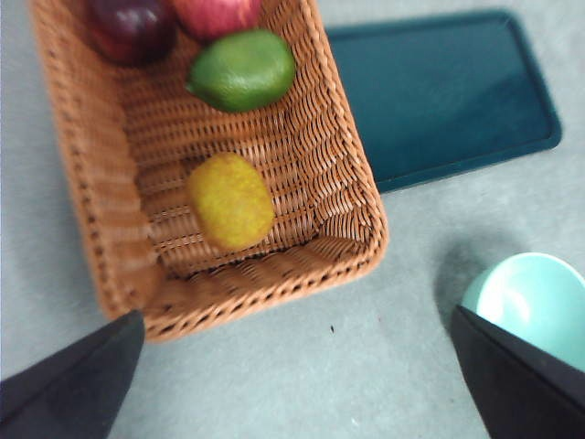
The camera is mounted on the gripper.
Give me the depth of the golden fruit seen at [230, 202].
0.279m.
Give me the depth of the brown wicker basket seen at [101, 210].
0.258m.
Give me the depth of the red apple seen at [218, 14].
0.299m.
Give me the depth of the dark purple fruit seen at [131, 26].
0.285m.
